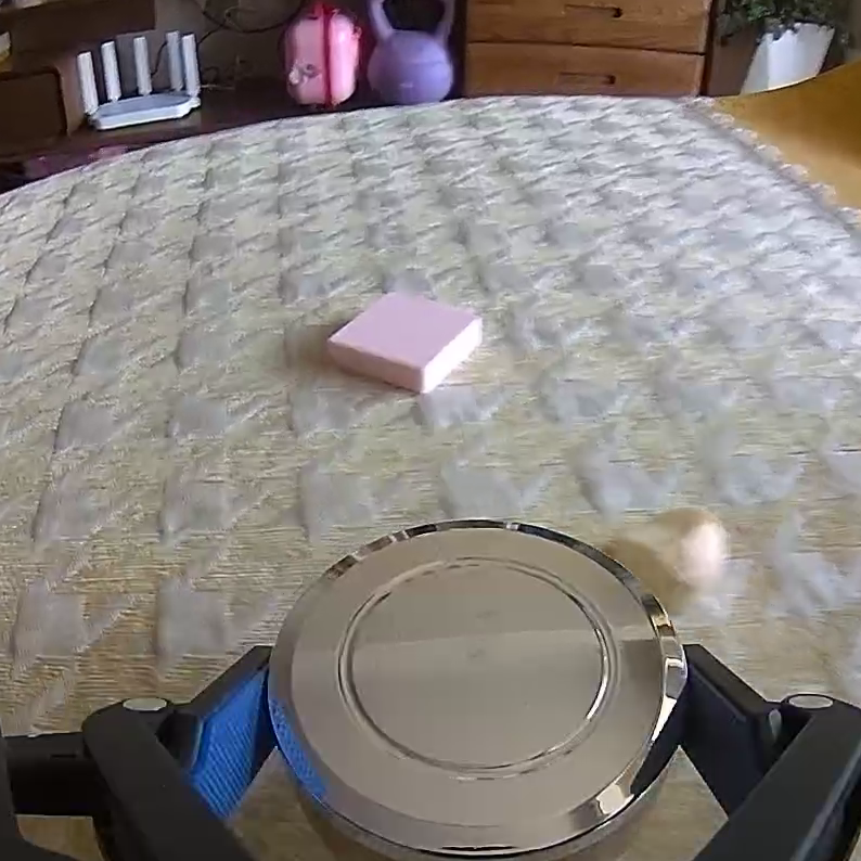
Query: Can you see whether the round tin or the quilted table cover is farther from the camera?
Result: the quilted table cover
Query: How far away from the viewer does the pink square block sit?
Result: about 29.0 cm
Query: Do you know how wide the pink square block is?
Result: about 4.6 cm
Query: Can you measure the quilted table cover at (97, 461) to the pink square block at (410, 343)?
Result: about 11.8 cm
